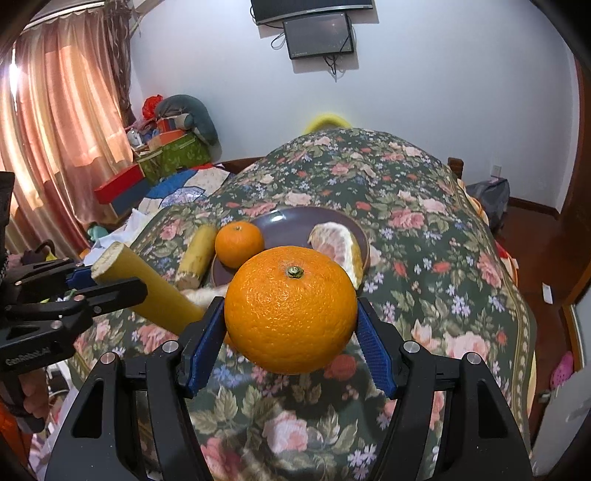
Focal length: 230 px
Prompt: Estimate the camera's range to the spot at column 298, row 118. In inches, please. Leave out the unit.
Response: 54.2

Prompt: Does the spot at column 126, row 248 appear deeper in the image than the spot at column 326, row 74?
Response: No.

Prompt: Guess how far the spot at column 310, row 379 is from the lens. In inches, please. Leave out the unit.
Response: 6.3

